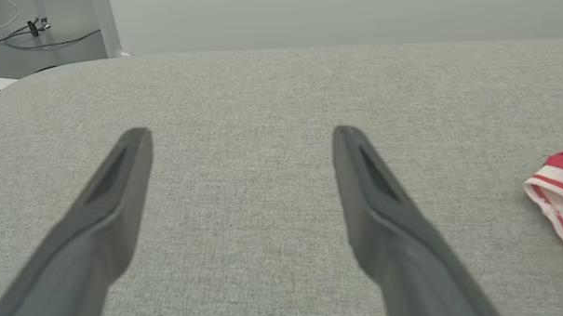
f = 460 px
lens-to-spot at column 228, row 152 distance (inches): 12
the spot at column 297, row 41 z distance from camera (inches): 28
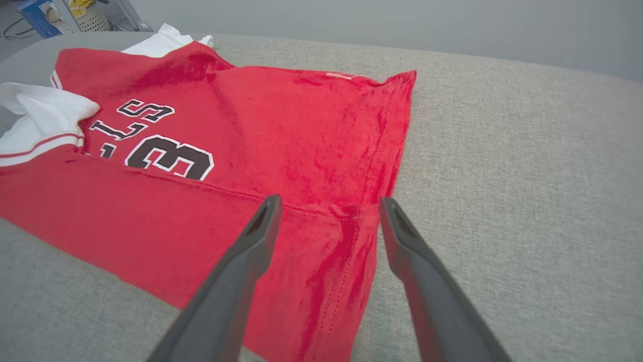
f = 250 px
lens-to-spot at column 385, row 40 distance (inches): 19
the spot at column 89, row 287 z distance from camera (inches): 7
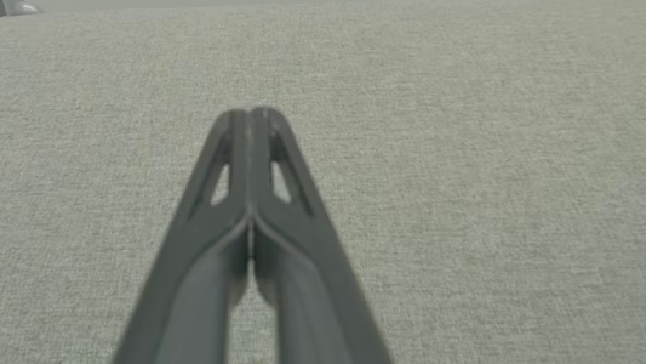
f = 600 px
lens-to-spot at column 484, row 215 distance (inches): 11
the spot at column 590, row 160 z distance from camera (inches): 12
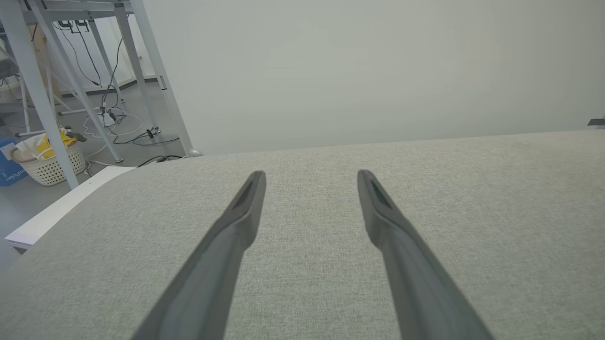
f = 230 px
lens-to-spot at column 340, row 125 distance (inches): 24
the spot at column 152, row 44 z distance from camera (inches): 21
